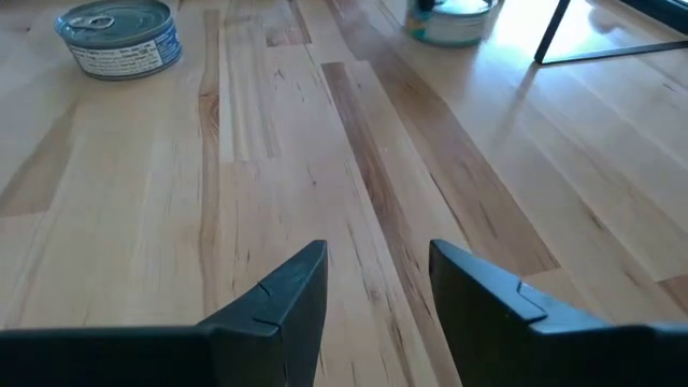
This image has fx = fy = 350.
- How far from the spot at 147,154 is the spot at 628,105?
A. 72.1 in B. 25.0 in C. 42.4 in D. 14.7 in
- D
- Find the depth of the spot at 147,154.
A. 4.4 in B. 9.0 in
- B
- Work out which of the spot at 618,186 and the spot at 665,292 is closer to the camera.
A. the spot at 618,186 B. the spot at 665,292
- B
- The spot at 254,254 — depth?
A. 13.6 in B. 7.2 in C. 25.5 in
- B
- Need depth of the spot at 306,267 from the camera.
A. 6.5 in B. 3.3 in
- B
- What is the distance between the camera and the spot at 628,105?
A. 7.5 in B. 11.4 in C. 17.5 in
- B
